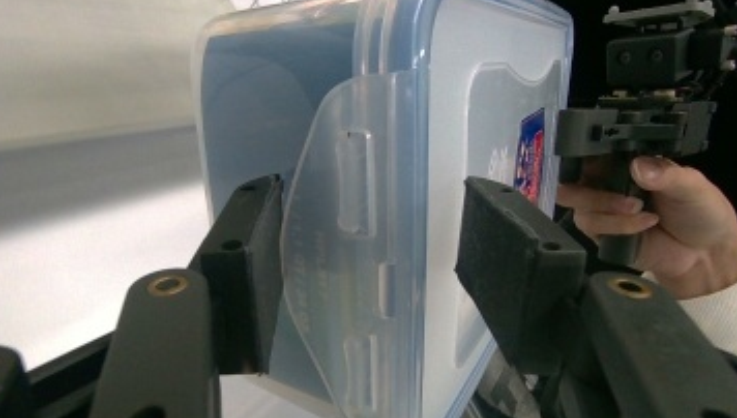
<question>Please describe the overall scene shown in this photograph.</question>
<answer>Two dark gripper jaws in the foreground are positioned around a translucent, blue-tinted container with a clip on its side. On the right, a person's hand holds another dark device by its handle. The left side of the background is pale, while the upper right is very dark.</answer>
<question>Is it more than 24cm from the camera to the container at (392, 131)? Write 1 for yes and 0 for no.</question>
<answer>0</answer>
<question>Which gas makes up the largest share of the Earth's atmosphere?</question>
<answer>Nitrogen makes up the largest share of the Earth's atmosphere.</answer>
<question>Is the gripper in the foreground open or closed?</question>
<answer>The gripper is open, with a clear gap between its two jaws.</answer>
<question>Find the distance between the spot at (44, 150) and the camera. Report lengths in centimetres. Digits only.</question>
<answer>25.8</answer>
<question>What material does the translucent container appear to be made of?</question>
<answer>Translucent plastic</answer>
